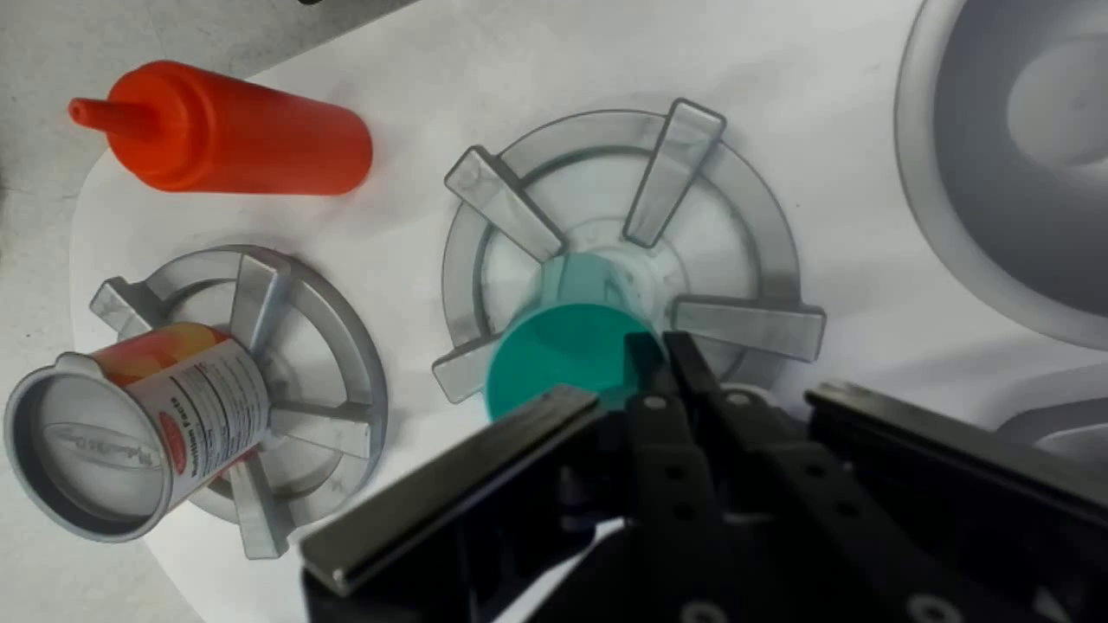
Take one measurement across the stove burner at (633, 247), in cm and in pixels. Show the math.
True size: about 12.7 cm
Edge pixels: (444, 256), (792, 240)
Size in the image = sqrt((792 - 444)^2 + (256 - 240)^2) = 348 px
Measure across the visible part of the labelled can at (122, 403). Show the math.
True size: about 5.9 cm
Edge pixels: (82, 354), (193, 491)
Size in the image = sqrt((193 - 82)^2 + (491 - 354)^2) = 176 px
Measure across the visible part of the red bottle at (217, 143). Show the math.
True size: about 3.4 cm
Edge pixels: (205, 190), (235, 78)
Size in the image = sqrt((235 - 205)^2 + (190 - 78)^2) = 116 px
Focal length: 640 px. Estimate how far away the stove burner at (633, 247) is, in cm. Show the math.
Depth = focal length * true size / size in the image = 640 * 12.7 / 348 = 23.4 cm
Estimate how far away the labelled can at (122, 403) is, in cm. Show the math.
Depth = focal length * true size / size in the image = 640 * 5.9 / 176 = 21.5 cm
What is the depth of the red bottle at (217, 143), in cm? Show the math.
Depth = focal length * true size / size in the image = 640 * 3.4 / 116 = 18.8 cm
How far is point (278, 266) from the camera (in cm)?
24.7
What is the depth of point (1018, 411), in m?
0.22
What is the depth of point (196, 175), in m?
0.17
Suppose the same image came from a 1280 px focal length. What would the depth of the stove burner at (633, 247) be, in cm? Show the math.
Depth = focal length * true size / size in the image = 1280 * 12.7 / 348 = 46.7 cm
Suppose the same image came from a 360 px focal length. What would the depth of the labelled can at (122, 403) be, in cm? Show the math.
Depth = focal length * true size / size in the image = 360 * 5.9 / 176 = 12.1 cm
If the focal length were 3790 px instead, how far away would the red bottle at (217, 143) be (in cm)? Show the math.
Depth = focal length * true size / size in the image = 3790 * 3.4 / 116 = 111.1 cm
